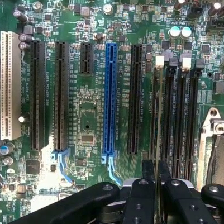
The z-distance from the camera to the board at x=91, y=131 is 19.1 centimetres.
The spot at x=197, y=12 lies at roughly 15.8 centimetres from the camera.
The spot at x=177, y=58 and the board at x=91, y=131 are 9.5 centimetres apart.
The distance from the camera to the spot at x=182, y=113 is 17.9 centimetres.
